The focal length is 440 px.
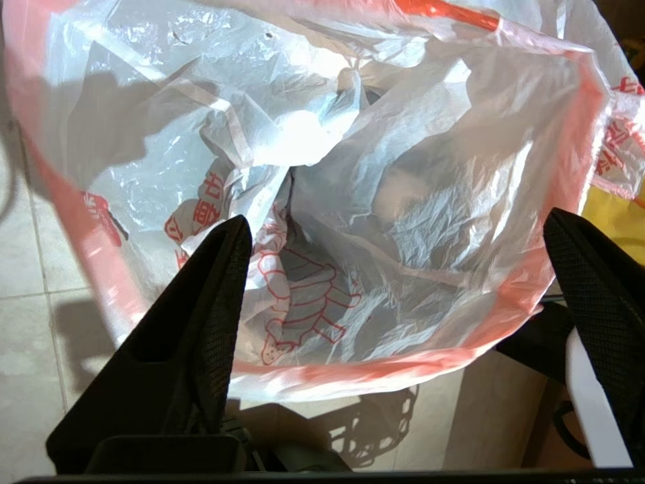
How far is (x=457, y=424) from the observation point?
3.522ft

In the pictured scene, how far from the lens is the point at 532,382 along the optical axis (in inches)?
46.45

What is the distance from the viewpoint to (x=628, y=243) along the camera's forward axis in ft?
2.363

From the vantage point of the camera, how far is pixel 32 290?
0.541 meters

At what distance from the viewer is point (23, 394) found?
0.575 m

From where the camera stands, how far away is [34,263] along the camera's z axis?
53.3 centimetres

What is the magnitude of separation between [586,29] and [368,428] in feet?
2.640

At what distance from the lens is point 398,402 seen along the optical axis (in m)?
0.929

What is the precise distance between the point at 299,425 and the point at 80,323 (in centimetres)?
42.7

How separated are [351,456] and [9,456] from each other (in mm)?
594

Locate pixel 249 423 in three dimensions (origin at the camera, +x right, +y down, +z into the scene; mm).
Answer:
(-125, 313, 755)

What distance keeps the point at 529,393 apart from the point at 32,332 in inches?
47.07

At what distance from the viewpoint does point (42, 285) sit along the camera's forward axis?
544 mm

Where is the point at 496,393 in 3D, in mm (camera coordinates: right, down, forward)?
(463, 405, 1114)

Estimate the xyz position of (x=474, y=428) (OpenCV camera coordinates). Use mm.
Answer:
(405, 499, 1120)

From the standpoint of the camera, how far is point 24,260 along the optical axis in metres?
0.527
